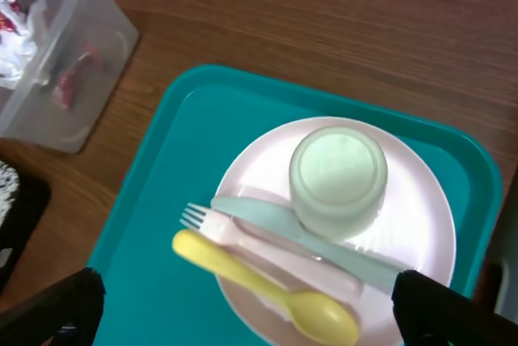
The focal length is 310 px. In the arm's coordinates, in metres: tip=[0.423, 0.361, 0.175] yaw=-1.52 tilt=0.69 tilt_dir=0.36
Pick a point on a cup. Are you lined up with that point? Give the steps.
Cup: pixel (337, 181)
Spot straight below the gripper: (299, 259)
Error right in the image: about 0.031 m
Error up in the image: about 0.050 m
Image right, in the arm's axes = (cos(yaw), sin(yaw)) = (cos(-1.52), sin(-1.52)) = (0.051, -0.999)
Image up, in the arm's axes = (-sin(yaw), cos(yaw)) = (0.999, 0.051)
Move = error right * image right + error up * image up = 0.031 * (0.051, -0.999) + 0.050 * (0.999, 0.051) = (0.052, -0.028) m
Goal = tip + move = (0.423, 0.361) + (0.052, -0.028) = (0.475, 0.333) m
Distance to move = sqrt(0.052^2 + (-0.028)^2) = 0.059 m
Lined up (within 0.02 m)? 0.059 >= 0.02, so no
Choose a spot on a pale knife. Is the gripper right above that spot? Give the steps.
Pale knife: pixel (327, 249)
Spot straight below the gripper: (299, 259)
Error right in the image: about 0.022 m
Error up in the image: about 0.008 m
Image right, in the arm's axes = (cos(yaw), sin(yaw)) = (cos(-1.52), sin(-1.52)) = (0.051, -0.999)
Image up, in the arm's axes = (-sin(yaw), cos(yaw)) = (0.999, 0.051)
Move = error right * image right + error up * image up = 0.022 * (0.051, -0.999) + 0.008 * (0.999, 0.051) = (0.009, -0.022) m
Goal = tip + move = (0.423, 0.361) + (0.009, -0.022) = (0.432, 0.339) m
Distance to move = sqrt(0.009^2 + (-0.022)^2) = 0.024 m
Lined up (within 0.02 m)? 0.024 >= 0.02, so no
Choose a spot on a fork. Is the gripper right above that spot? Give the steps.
Fork: pixel (217, 228)
Spot straight below the gripper: (299, 259)
Error right in the image: about -0.066 m
Error up in the image: about 0.024 m
Image right, in the arm's axes = (cos(yaw), sin(yaw)) = (cos(-1.52), sin(-1.52)) = (0.051, -0.999)
Image up, in the arm's axes = (-sin(yaw), cos(yaw)) = (0.999, 0.051)
Move = error right * image right + error up * image up = -0.066 * (0.051, -0.999) + 0.024 * (0.999, 0.051) = (0.021, 0.067) m
Goal = tip + move = (0.423, 0.361) + (0.021, 0.067) = (0.444, 0.428) m
Distance to move = sqrt(0.021^2 + 0.067^2) = 0.070 m
Lined up (within 0.02 m)? 0.070 >= 0.02, so no
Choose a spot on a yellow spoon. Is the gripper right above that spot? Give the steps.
Yellow spoon: pixel (260, 289)
Spot straight below the gripper: (299, 259)
Error right in the image: about -0.029 m
Error up in the image: about -0.024 m
Image right, in the arm's axes = (cos(yaw), sin(yaw)) = (cos(-1.52), sin(-1.52)) = (0.051, -0.999)
Image up, in the arm's axes = (-sin(yaw), cos(yaw)) = (0.999, 0.051)
Move = error right * image right + error up * image up = -0.029 * (0.051, -0.999) + (-0.024) * (0.999, 0.051) = (-0.025, 0.028) m
Goal = tip + move = (0.423, 0.361) + (-0.025, 0.028) = (0.398, 0.389) m
Distance to move = sqrt((-0.025)^2 + 0.028^2) = 0.038 m
Lined up (within 0.02 m)? 0.038 >= 0.02, so no
